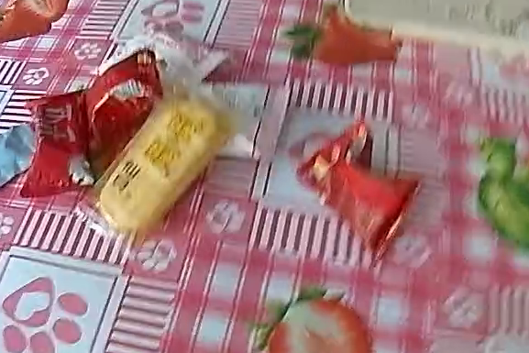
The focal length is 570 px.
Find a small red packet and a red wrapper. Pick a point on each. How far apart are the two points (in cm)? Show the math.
Small red packet: pixel (63, 134), depth ≈ 30.9 cm
Red wrapper: pixel (124, 93), depth ≈ 29.4 cm
Gap across the image ≈ 4.0 cm
Depth gap = 30.9 - 29.4 = 1.5 cm
Straight-line distance = √(gap across the image² + depth gap²) = √(4.0² + 1.5²) = 4.3 cm
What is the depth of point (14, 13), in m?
0.415
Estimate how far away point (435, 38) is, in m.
0.336
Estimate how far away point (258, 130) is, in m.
0.305
